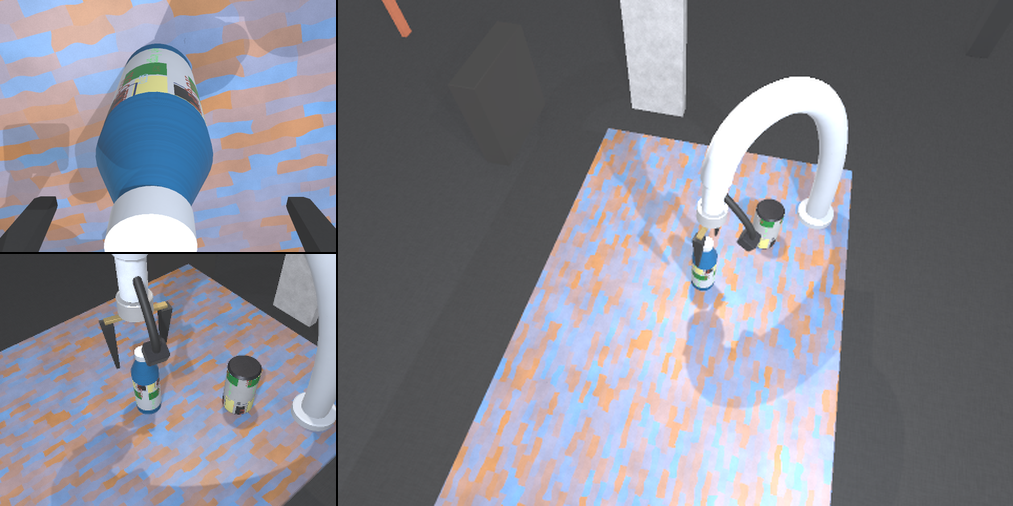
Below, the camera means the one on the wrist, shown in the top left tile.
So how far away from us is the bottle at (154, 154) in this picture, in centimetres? It's 11.4 cm away.
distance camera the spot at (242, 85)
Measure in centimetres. Looks like 24.8 cm.
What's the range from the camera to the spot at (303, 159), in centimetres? I'd say 28.4 cm.
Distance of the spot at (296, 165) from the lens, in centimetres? Its depth is about 28.7 cm.
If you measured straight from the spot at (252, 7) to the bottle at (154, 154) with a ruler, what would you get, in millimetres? 158 mm
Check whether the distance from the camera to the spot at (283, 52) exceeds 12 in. No
